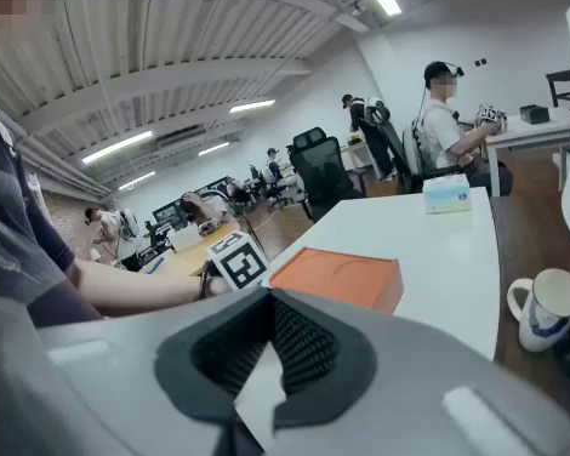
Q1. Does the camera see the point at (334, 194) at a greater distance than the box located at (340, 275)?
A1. Yep.

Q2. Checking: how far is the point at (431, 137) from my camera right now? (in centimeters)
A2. 97.1 cm.

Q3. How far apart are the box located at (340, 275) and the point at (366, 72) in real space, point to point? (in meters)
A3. 4.106 m.

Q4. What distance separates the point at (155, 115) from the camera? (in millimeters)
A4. 2692 mm.

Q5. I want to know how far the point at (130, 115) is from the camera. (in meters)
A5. 2.225 m.

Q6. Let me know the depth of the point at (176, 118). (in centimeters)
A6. 309.8 cm.

